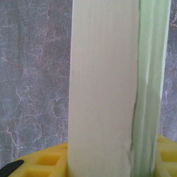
Say how far the tool tip is from the box at (102, 92). (in inches) Digits only. 1.9
